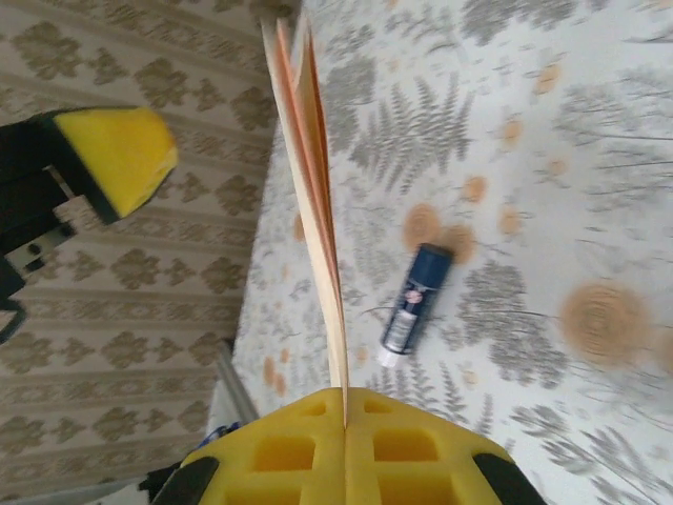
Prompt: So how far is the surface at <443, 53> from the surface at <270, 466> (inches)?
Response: 13

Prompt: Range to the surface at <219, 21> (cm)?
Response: 60

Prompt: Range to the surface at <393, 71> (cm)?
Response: 37

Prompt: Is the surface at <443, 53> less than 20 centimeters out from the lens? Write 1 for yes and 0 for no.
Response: 0

